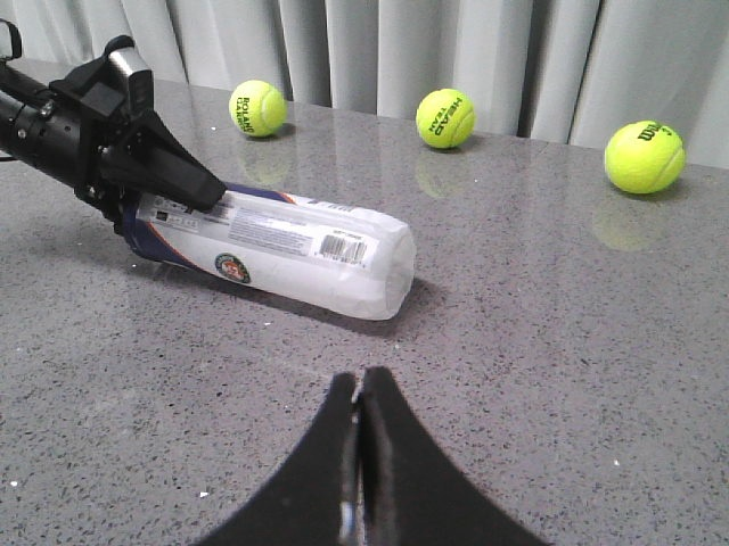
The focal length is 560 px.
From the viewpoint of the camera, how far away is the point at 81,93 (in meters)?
0.367

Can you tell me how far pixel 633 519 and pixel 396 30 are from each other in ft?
1.931

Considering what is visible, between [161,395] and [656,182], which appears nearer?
[161,395]

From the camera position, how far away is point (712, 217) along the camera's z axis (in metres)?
0.497

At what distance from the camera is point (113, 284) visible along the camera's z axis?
0.444 m

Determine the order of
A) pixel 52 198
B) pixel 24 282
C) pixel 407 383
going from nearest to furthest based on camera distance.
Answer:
pixel 407 383
pixel 24 282
pixel 52 198

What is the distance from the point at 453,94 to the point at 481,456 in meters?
0.433

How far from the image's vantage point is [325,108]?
0.792 m

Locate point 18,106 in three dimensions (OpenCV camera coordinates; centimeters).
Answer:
(-22.7, -10.2, 37.6)

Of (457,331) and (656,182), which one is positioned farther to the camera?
(656,182)

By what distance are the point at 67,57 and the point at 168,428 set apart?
94.5 cm

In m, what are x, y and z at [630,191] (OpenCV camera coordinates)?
(0.253, -0.064, 0.530)

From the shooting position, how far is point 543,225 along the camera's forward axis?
49.6 centimetres

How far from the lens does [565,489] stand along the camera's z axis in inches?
10.97

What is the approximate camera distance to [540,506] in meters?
0.272

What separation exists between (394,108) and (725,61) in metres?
0.367

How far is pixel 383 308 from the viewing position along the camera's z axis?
367 mm

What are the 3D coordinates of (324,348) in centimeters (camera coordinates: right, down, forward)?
(-2.4, 5.9, 37.1)

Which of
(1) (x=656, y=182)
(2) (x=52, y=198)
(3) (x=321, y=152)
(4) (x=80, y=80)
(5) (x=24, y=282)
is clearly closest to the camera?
(4) (x=80, y=80)

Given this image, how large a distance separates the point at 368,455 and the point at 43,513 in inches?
10.29

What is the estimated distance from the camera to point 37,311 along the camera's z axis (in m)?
0.419

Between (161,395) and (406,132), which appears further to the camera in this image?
(406,132)

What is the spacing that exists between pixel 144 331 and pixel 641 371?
0.327 meters
